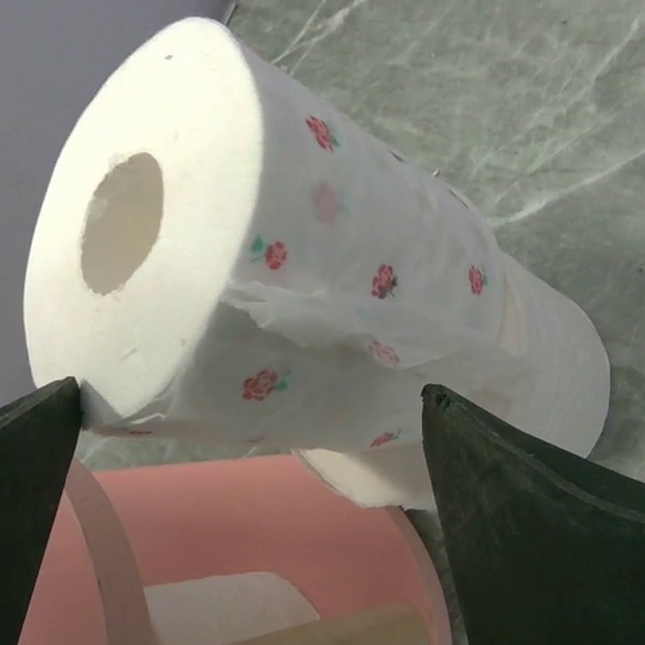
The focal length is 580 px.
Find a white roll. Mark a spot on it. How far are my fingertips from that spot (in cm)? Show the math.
Where the fingertips would meet: pixel (246, 393), depth: about 14.9 cm
White roll: pixel (268, 282), depth: about 11.8 cm
Ahead = object depth - fingertip depth = 11.8 - 14.9 = -3.1 cm
Right of the fingertips: about 0.6 cm
Down from the fingertips: about -2.6 cm
Total distance = sqrt(ahead^2 + right^2 + down^2) = sqrt((-3.1)^2 + 0.6^2 + (-2.6)^2) = 4.1 cm
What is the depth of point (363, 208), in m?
0.134
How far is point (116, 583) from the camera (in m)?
0.166
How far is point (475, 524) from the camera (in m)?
0.108
